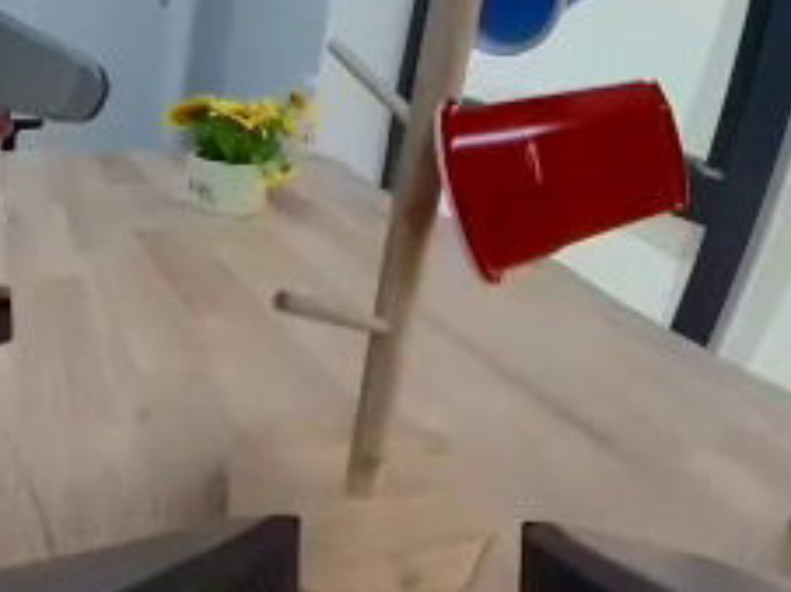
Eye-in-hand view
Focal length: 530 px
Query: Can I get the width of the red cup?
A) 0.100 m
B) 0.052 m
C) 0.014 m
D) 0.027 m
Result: B) 0.052 m
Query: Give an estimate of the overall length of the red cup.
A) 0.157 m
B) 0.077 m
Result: B) 0.077 m
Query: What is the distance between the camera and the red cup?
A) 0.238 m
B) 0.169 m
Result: B) 0.169 m
